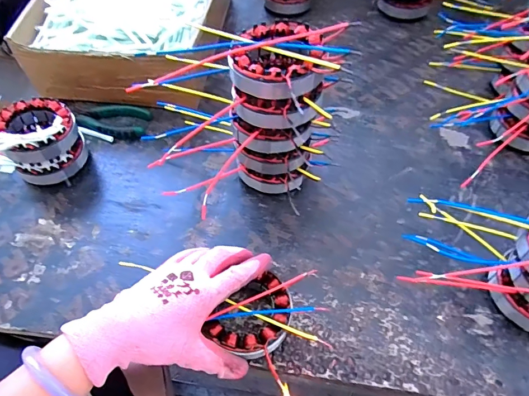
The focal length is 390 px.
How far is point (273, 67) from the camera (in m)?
0.33
